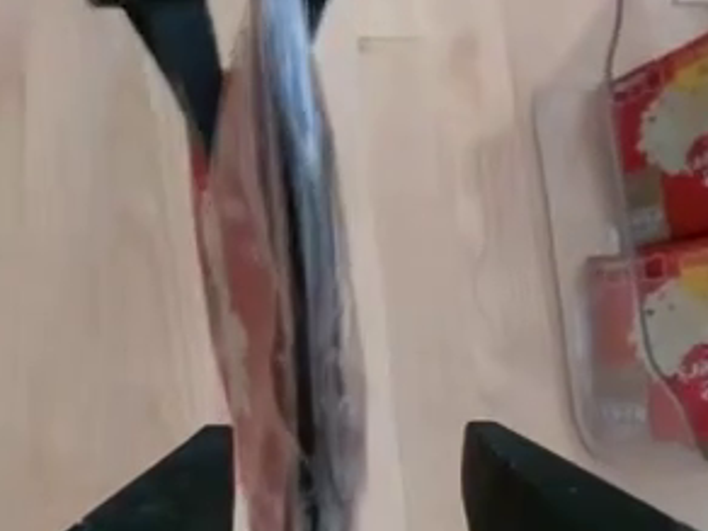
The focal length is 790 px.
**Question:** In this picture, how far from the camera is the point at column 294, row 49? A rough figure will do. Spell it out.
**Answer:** Ten centimetres

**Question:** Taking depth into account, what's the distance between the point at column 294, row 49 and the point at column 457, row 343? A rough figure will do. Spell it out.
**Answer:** Thirty-five centimetres

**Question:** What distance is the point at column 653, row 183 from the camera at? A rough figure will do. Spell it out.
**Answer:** Forty-six centimetres

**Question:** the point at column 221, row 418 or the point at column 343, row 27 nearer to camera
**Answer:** The point at column 221, row 418

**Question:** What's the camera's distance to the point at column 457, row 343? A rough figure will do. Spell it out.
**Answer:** Forty-three centimetres

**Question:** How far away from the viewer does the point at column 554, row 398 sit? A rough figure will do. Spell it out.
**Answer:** Forty-four centimetres

